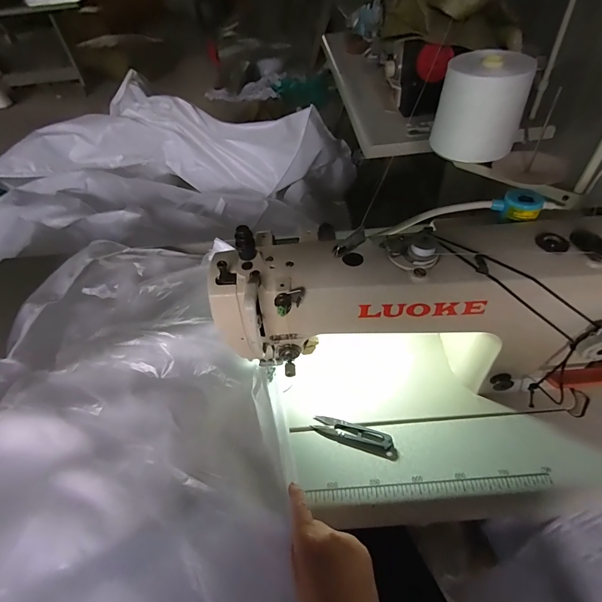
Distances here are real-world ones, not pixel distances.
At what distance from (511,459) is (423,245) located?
302 mm

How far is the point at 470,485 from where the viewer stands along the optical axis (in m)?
0.42

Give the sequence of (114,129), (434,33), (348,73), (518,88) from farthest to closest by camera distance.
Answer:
(348,73), (114,129), (434,33), (518,88)

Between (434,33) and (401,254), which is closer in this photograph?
(401,254)

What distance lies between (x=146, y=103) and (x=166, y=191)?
0.29m

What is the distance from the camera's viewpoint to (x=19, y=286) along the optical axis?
76.1cm

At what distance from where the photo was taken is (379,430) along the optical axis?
47.0 cm

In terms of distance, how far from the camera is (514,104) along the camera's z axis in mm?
635

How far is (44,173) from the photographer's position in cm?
115.7

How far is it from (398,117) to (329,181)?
52.4 cm

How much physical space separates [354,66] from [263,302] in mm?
1680

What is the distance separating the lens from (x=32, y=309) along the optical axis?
0.52 m

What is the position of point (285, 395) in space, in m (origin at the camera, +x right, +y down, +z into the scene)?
(-0.022, 0.134, 0.508)

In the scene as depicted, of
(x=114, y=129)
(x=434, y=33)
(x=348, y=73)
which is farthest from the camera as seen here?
(x=348, y=73)

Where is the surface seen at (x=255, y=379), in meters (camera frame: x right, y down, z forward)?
(-0.064, 0.110, 0.501)

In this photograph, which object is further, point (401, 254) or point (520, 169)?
point (520, 169)

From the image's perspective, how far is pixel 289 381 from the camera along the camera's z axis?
530mm

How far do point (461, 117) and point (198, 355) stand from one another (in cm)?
65.3

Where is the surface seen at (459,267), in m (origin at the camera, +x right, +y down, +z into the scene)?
(0.154, -0.033, 0.347)

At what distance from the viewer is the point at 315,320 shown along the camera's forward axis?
37.5 cm

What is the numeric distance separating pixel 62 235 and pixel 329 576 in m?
0.92

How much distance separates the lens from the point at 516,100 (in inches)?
24.92
